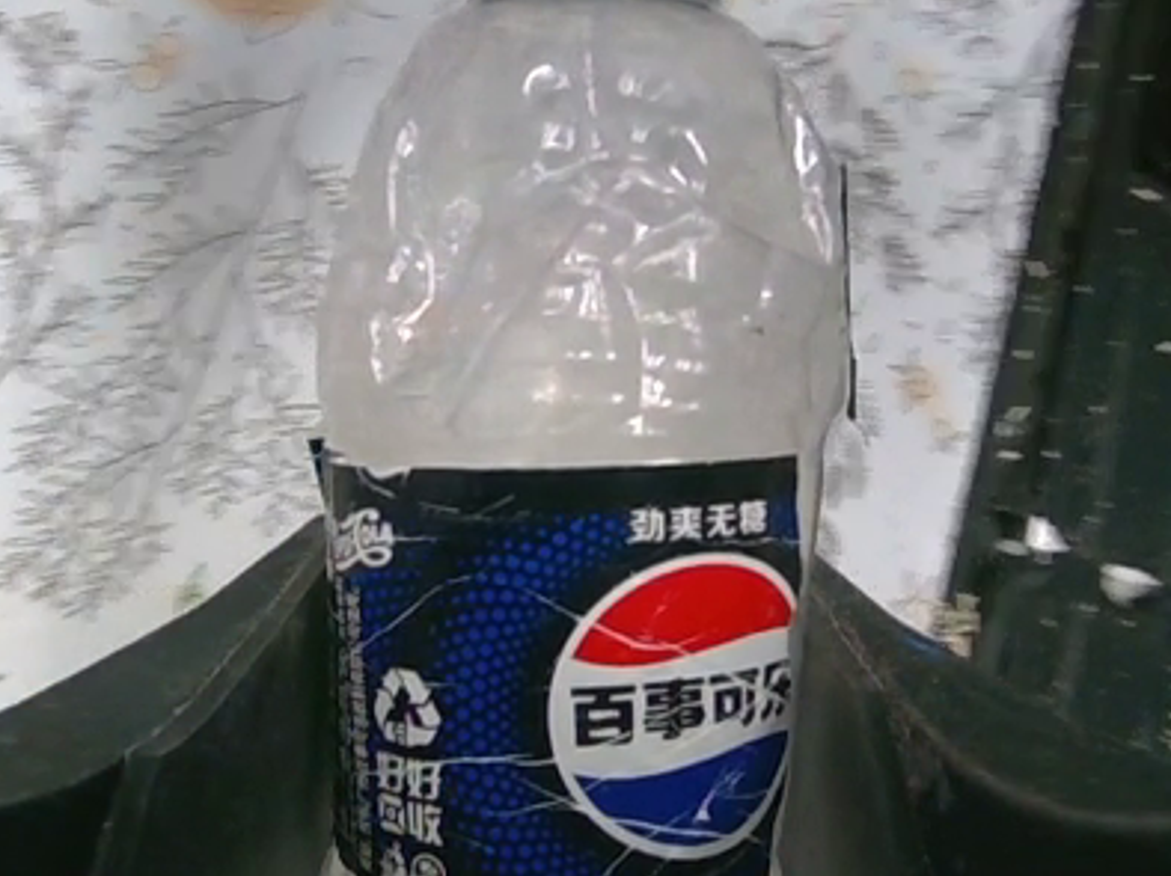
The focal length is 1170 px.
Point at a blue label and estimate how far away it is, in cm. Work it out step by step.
Location: (566, 639)
Edge pixels: (340, 698), (789, 703)
Apparent size = sqrt((789 - 340)^2 + (703 - 698)^2) = 449 px
Real size ≈ 4.0 cm
Depth = focal length * real size / apparent size = 1170 * 4.0 / 449 = 10.4 cm
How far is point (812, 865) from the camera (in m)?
0.106
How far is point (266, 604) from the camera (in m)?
0.111
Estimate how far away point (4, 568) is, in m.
0.266
